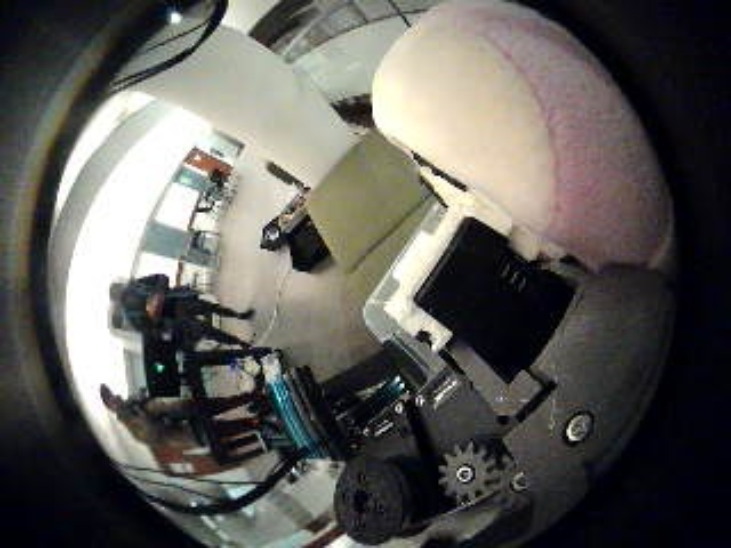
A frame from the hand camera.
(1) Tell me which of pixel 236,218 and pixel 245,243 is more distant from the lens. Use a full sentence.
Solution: From the camera's viewpoint, the farther of pixel 236,218 and pixel 245,243 is pixel 236,218.
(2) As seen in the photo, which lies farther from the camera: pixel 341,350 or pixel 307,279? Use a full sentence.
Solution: Checking pixel 341,350 against pixel 307,279, the farther from the camera turns out to be pixel 307,279.
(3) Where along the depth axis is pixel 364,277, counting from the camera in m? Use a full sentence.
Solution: Pixel 364,277 appears at a camera distance of 0.63 metres.
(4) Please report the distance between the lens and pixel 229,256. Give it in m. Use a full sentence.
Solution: The depth of pixel 229,256 is 2.96 metres.
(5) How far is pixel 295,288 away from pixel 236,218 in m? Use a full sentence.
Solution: As the crow flies, pixel 295,288 to pixel 236,218 is 3.16 metres.
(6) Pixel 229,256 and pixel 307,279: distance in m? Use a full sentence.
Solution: Measured in 3D, the distance from pixel 229,256 to pixel 307,279 is 2.68 metres.
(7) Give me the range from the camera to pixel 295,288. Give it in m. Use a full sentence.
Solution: From the viewpoint of this photo, pixel 295,288 is 1.56 metres away.
